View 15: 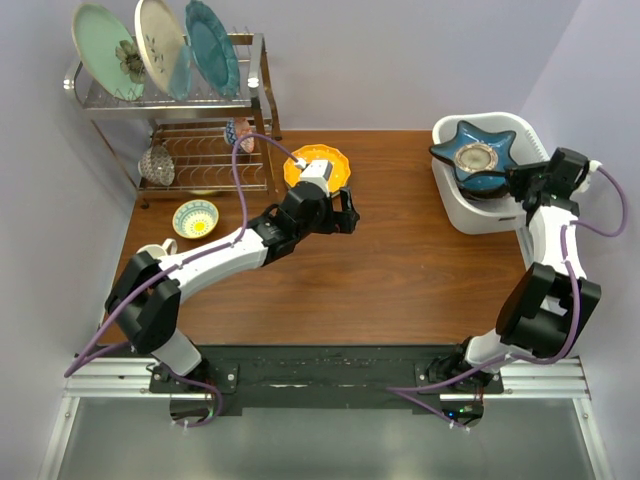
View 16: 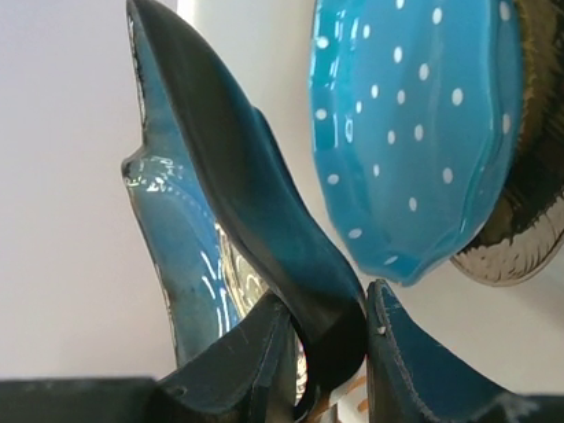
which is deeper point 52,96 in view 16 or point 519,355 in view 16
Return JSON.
{"estimate": "point 52,96 in view 16"}
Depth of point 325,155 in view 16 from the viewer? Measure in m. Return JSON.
{"estimate_m": 0.369}
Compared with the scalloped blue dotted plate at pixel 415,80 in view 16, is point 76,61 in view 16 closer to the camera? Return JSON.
{"estimate": false}
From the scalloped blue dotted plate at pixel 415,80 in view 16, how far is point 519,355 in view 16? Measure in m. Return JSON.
{"estimate_m": 0.153}
